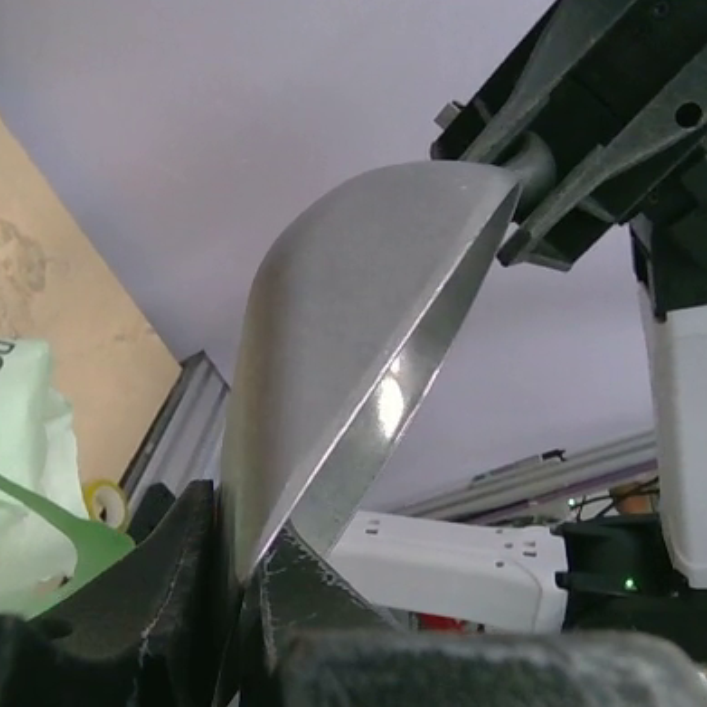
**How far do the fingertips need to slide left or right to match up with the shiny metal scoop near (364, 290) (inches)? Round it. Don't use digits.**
right by one inch

